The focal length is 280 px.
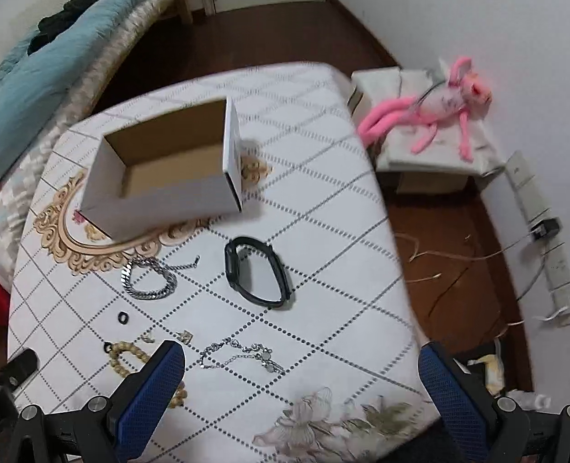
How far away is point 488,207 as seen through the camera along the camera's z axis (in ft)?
2.180

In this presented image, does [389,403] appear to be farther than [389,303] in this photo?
No

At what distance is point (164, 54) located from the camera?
138.8 cm

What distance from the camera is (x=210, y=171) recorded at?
13.01 inches

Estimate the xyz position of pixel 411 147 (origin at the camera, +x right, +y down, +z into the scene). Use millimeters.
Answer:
(314, -220, 642)

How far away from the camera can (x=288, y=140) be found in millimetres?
347

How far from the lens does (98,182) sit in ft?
0.924

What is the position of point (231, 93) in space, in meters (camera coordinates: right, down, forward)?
(-0.085, -0.219, 0.404)

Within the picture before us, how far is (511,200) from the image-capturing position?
0.557 m

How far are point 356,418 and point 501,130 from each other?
2.448 feet

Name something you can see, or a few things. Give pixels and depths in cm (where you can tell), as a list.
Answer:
- power strip (550, 249)
- open white cardboard box (156, 176): 33.6 cm
- teal blanket (29, 66)
- silver chain bracelet (148, 277)
- pink plush toy (435, 103): 63.6 cm
- white table (339, 236): 28.2 cm

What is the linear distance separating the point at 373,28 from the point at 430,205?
1.065 metres

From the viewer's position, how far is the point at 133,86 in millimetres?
1245

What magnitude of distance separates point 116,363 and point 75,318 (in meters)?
0.090

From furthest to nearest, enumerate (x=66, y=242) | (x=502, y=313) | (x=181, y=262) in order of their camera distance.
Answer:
1. (x=502, y=313)
2. (x=66, y=242)
3. (x=181, y=262)

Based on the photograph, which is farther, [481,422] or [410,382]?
[410,382]

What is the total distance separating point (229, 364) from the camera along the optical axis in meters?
0.234

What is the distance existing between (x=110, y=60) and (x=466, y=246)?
124.4 cm
